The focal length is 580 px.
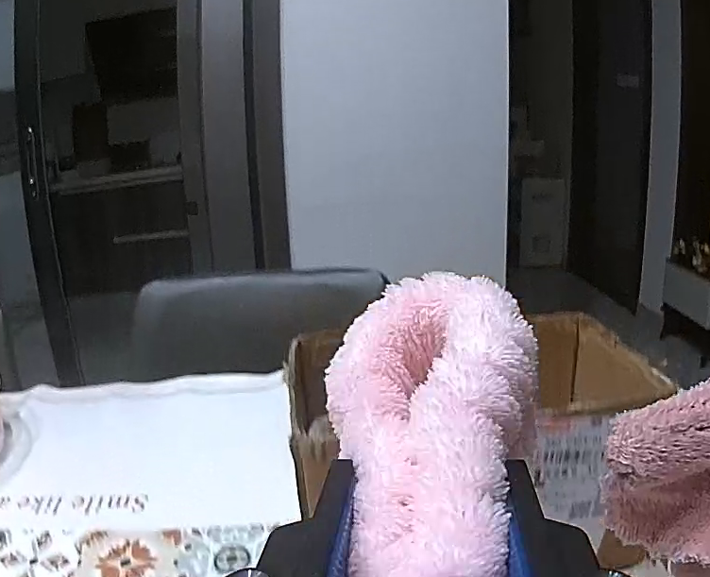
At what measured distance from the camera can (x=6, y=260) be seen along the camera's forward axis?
156.5 cm

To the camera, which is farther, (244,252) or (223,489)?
(244,252)

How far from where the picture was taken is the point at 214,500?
47.9 cm

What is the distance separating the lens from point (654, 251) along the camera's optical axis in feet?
8.392

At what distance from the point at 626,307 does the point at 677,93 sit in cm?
119.0

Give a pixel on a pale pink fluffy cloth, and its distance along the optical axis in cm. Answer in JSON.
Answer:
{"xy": [431, 444], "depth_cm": 10.6}

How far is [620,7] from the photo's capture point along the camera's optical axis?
103.03 inches

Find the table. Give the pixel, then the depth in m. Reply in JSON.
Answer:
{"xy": [151, 444], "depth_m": 0.569}

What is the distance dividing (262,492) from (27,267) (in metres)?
1.453

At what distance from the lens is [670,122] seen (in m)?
2.297

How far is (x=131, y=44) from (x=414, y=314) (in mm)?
3698

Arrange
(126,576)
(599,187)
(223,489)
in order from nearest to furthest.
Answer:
(126,576) → (223,489) → (599,187)

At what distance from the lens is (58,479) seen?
20.10 inches

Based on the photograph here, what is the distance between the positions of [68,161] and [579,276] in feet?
11.136

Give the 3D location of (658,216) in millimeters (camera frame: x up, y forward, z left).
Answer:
(365, 2491, -1435)

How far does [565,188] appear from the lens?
348.8cm

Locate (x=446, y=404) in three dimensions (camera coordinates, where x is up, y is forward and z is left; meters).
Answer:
(-0.023, 0.111, -0.018)

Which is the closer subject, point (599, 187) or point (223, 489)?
point (223, 489)

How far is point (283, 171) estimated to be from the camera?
1455 mm
